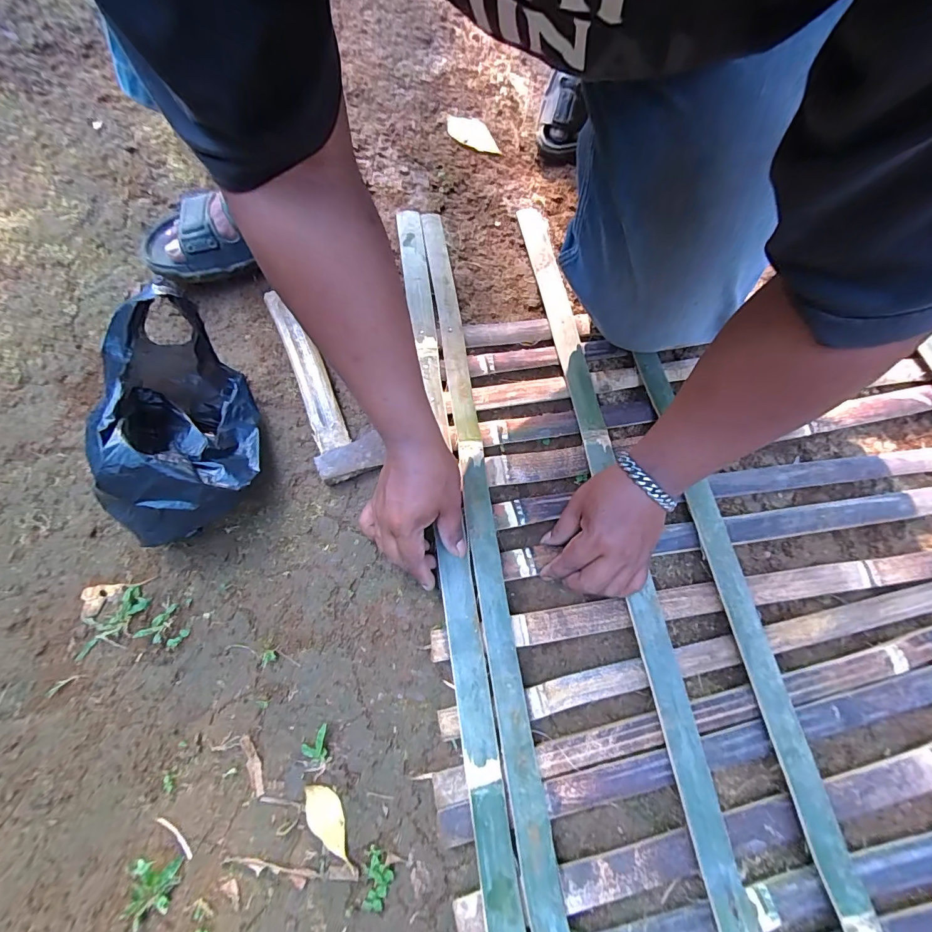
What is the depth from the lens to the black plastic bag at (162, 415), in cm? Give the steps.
Edges: (166, 283), (166, 545)
True span across the view ≈ 25.7 cm
Apparent span = 545 - 283 = 262 px
Focal length ≈ 410 px
Distance from the camera = focal length * true span / apparent span = 410 * 25.7 / 262 = 40.2 cm
